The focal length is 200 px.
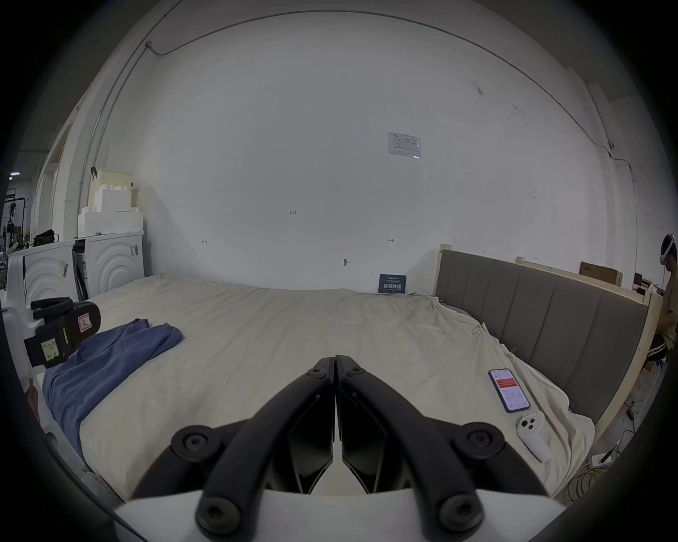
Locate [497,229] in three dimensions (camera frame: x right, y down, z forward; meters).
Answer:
(1.181, -0.314, 1.176)

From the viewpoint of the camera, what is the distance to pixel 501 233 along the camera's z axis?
3.877 ft

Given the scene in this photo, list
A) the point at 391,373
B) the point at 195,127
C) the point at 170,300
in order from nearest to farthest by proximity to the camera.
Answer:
the point at 391,373
the point at 170,300
the point at 195,127

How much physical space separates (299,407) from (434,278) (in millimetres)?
1336

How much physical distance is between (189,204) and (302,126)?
0.958 m

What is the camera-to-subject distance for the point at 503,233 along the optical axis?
118.0 centimetres

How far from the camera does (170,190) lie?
1.103 meters

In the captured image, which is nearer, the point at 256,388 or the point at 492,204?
the point at 256,388

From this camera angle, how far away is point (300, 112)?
1.030 meters

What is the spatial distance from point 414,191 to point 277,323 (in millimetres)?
1074

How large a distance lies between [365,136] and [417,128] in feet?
1.224

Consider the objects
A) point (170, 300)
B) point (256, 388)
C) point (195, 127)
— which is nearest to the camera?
point (256, 388)

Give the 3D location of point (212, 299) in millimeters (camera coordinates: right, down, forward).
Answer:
(-619, 136, 849)

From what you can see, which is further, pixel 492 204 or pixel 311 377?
pixel 492 204

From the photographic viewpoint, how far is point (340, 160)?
3.614ft

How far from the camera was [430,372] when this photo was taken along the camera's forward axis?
0.462 m

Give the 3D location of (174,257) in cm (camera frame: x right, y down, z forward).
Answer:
(-125.5, -11.1, 119.7)

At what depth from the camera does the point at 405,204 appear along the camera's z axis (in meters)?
1.154

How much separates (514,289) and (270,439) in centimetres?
76.9

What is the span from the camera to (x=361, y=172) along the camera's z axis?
111.7 centimetres

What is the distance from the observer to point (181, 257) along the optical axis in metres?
1.199

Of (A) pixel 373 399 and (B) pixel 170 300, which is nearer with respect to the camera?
(A) pixel 373 399

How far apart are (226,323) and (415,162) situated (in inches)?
52.70
